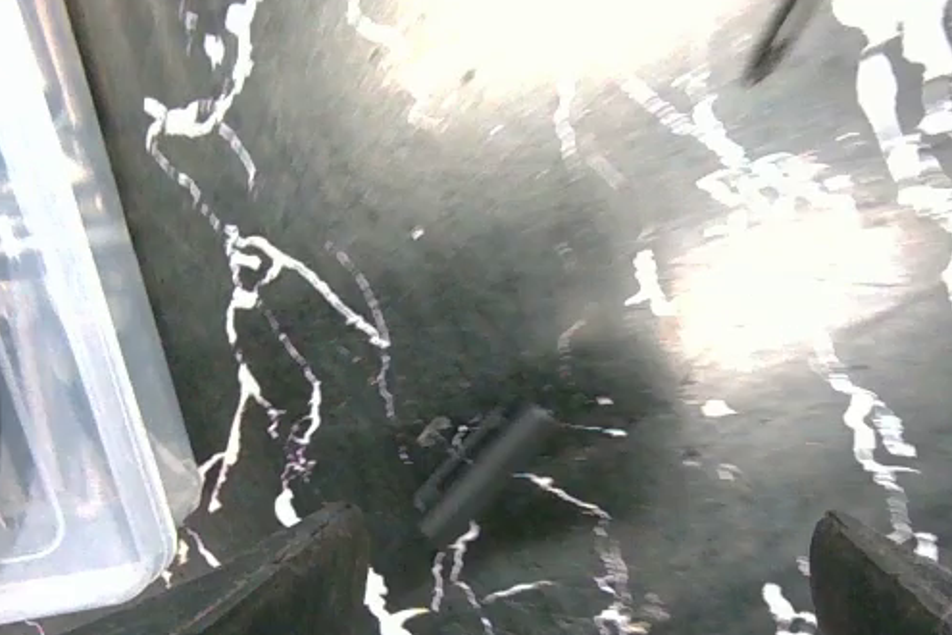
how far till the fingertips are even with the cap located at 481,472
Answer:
0.039 meters
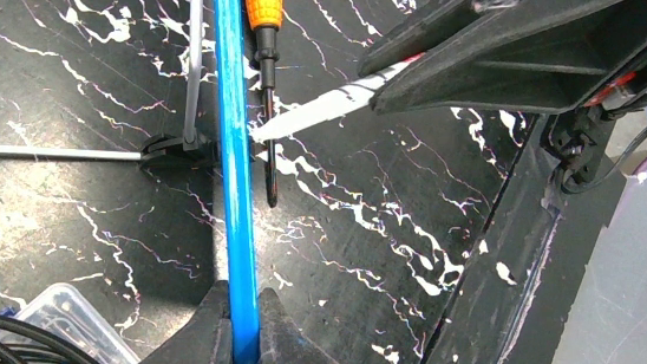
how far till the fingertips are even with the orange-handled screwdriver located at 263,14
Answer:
0.237 meters
